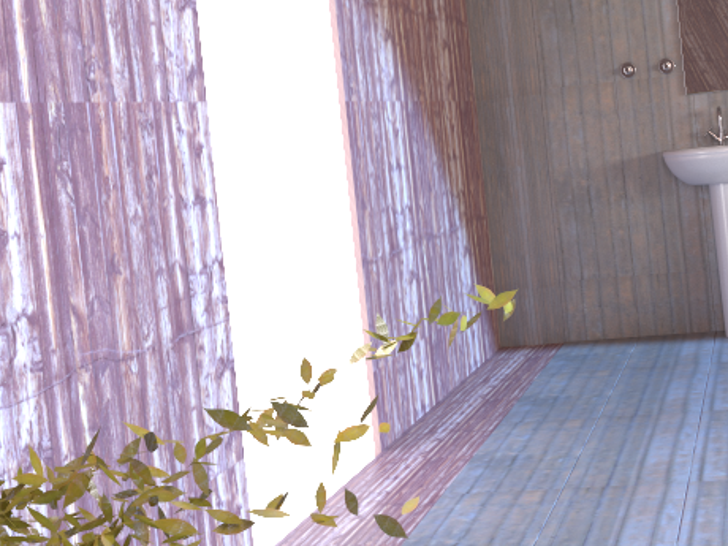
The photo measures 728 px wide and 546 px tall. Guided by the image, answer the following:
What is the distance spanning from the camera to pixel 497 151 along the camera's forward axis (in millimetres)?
7241

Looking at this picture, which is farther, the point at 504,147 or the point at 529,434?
the point at 504,147

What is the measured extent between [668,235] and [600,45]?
1.03m

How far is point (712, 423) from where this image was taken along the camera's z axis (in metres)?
5.02

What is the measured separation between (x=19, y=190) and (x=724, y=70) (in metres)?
4.67

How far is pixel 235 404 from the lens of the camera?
3991 millimetres

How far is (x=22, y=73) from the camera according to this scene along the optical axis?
303 centimetres

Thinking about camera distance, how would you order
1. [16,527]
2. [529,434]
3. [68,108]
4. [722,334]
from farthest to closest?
[722,334] → [529,434] → [68,108] → [16,527]

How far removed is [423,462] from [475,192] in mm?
2366

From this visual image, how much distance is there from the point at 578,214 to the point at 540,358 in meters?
0.81

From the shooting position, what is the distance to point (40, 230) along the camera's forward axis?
10.0 ft

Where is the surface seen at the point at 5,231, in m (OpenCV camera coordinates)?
(-0.72, -0.09, 2.93)

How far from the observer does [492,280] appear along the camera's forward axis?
731 centimetres

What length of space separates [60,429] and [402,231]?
9.20 feet

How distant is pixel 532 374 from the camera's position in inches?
254

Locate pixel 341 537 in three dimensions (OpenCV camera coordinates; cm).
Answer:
(-6, 77, 419)

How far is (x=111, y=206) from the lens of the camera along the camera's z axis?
3371 millimetres

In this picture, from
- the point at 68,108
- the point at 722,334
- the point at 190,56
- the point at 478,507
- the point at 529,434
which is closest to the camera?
the point at 68,108

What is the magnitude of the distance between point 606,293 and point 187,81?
381cm

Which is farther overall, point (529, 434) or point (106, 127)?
point (529, 434)

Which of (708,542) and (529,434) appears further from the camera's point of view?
(529,434)

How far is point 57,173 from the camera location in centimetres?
314

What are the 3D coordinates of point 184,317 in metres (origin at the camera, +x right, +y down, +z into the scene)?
(-0.46, 0.11, 3.71)
